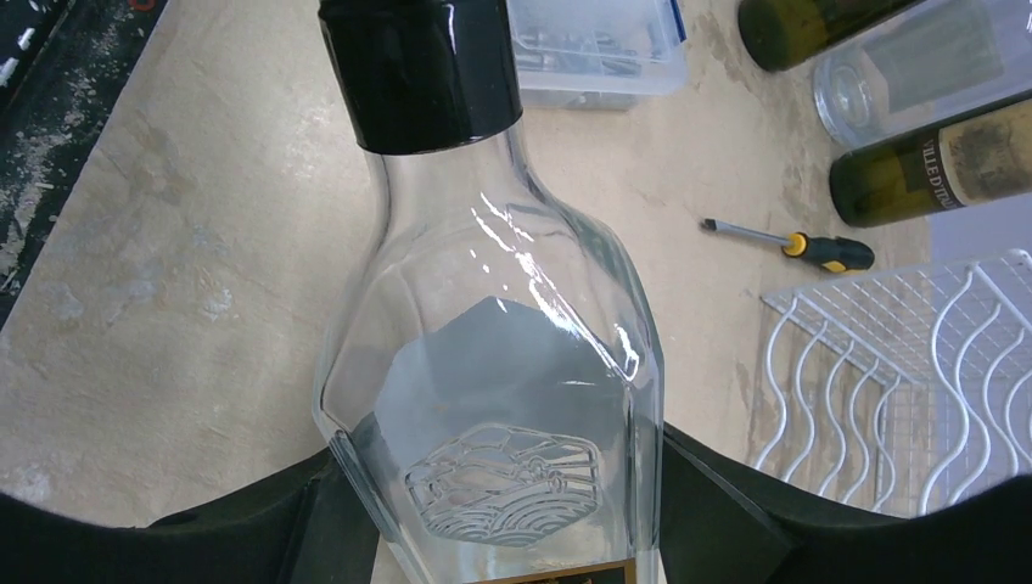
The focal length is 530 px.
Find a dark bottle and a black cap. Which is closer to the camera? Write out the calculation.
Dark bottle: at (958, 164), depth ≈ 39.9 cm
Black cap: at (420, 51), depth ≈ 7.3 cm
Comparison: 7.3 < 39.9
Answer: black cap
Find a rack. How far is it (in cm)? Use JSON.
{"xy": [904, 428], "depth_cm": 49.0}
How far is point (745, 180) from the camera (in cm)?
40.5
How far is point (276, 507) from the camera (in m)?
0.078
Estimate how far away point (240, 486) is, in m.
0.193
